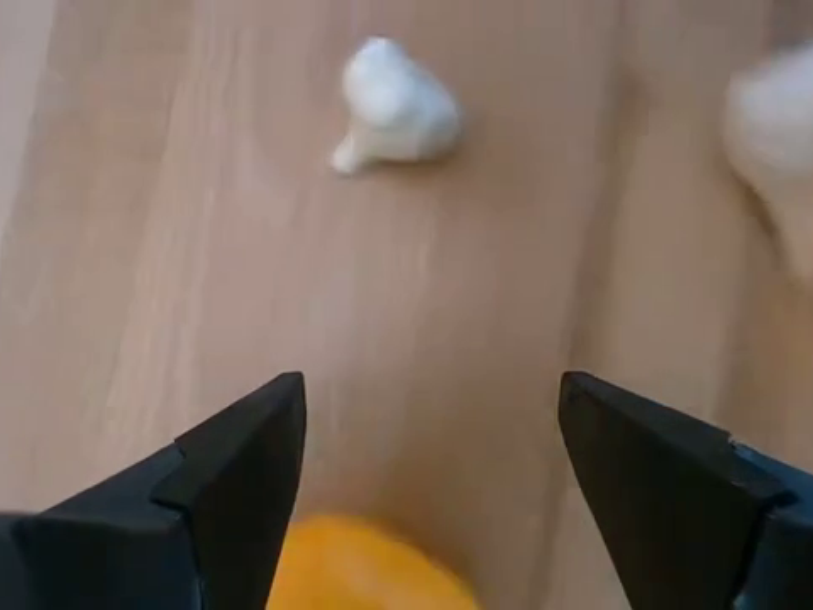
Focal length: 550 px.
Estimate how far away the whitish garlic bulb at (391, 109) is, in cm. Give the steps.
Physical size ≈ 3.3 cm
Edge pixels: (347, 103), (459, 119)
Size in pixels = √((459 - 347)² + (119 - 103)²) = 113 px
Distance from the camera = focal length · physical size / size in pixels = 550 · 3.3 / 113 = 16.1 cm
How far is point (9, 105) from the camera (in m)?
0.184
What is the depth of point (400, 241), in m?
0.175
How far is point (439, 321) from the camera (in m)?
0.172
